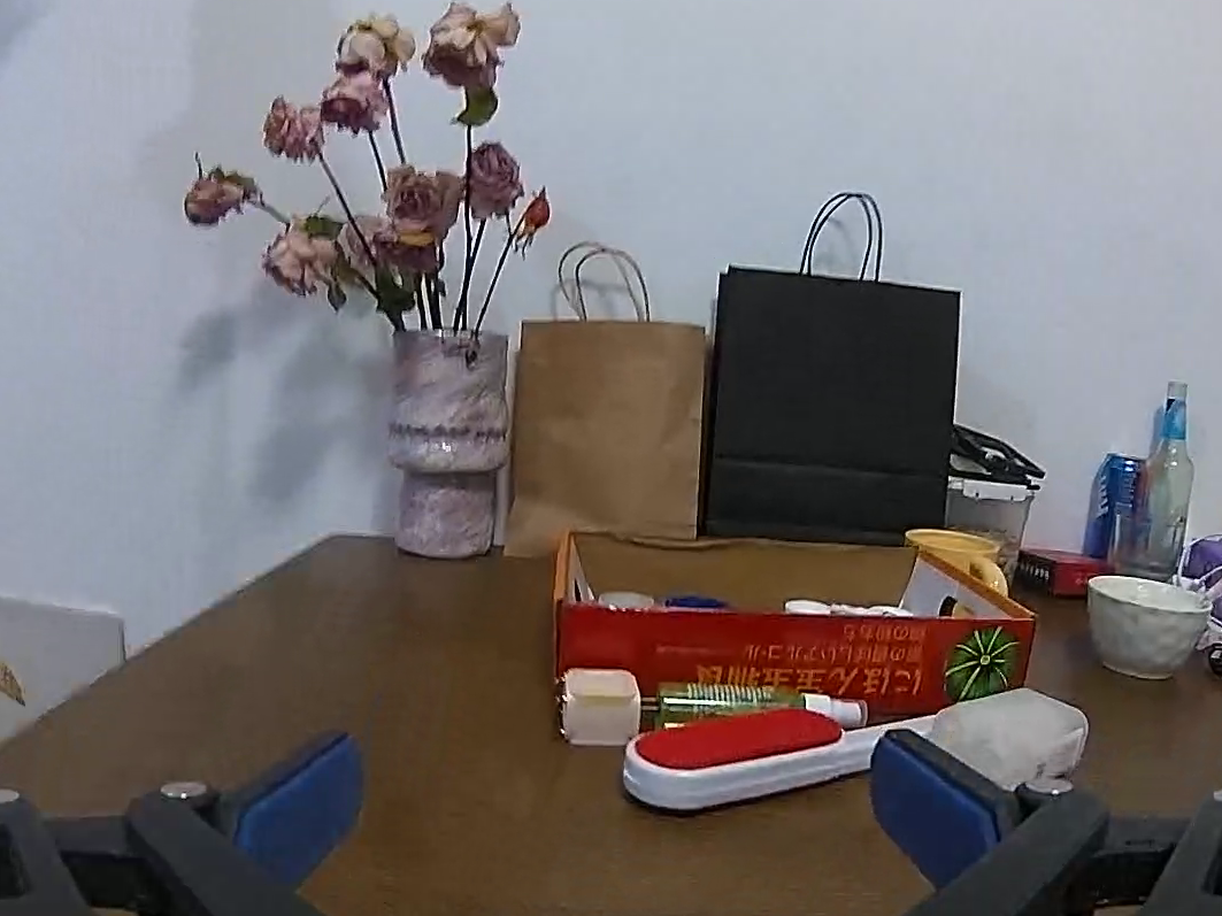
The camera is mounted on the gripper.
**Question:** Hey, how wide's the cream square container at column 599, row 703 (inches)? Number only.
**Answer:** 1.9

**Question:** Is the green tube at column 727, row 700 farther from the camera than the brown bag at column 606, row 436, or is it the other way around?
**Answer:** brown bag

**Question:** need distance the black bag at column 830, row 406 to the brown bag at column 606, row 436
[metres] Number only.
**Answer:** 0.240

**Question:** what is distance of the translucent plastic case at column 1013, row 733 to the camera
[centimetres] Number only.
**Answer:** 43.0

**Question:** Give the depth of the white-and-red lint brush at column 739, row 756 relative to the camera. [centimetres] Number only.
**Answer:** 42.3

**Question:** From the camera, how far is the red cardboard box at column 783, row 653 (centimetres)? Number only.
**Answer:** 53.3

